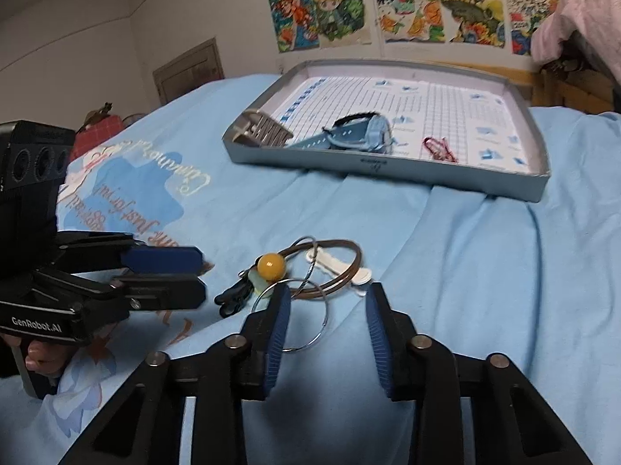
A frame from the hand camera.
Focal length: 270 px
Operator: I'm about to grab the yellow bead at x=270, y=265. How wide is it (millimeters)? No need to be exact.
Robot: About 18 mm.
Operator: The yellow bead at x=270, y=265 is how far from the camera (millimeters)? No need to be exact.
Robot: About 158 mm.
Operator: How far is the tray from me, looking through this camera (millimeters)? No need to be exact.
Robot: About 272 mm.
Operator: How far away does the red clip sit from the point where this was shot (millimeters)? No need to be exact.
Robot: About 257 mm.
